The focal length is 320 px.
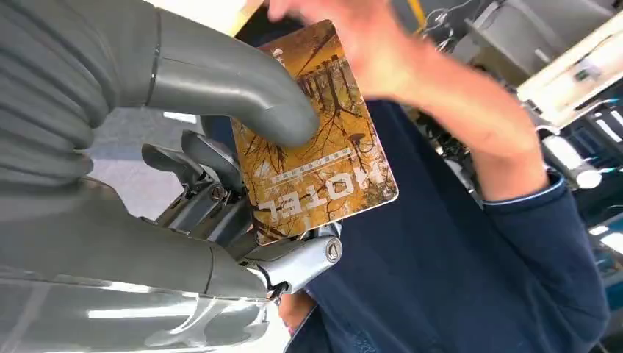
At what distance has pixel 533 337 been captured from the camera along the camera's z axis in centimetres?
39.0

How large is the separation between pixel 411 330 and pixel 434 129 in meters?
1.712

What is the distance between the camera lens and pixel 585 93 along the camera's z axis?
7.227ft

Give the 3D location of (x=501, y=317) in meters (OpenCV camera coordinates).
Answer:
(0.242, 0.177, 0.402)

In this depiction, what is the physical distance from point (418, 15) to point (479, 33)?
28.68 inches

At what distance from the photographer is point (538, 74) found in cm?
203.8

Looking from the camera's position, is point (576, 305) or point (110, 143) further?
point (110, 143)

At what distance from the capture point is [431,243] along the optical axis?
0.447 metres

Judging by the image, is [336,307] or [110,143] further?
[110,143]

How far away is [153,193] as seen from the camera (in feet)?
6.986

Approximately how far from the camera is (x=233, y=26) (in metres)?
0.496

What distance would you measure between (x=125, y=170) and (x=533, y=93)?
2.781 m

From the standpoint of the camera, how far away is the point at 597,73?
2162mm

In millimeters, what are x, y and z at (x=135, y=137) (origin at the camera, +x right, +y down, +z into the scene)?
(-924, -215, 1655)

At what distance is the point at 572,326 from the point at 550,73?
7.598 ft

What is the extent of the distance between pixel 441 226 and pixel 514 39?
2.576 metres

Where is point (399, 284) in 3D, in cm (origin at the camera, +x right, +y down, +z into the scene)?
(12.2, 14.8, 44.4)

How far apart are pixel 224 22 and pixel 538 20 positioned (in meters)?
2.729

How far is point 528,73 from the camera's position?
2086 mm

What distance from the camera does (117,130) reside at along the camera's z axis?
155.9 cm
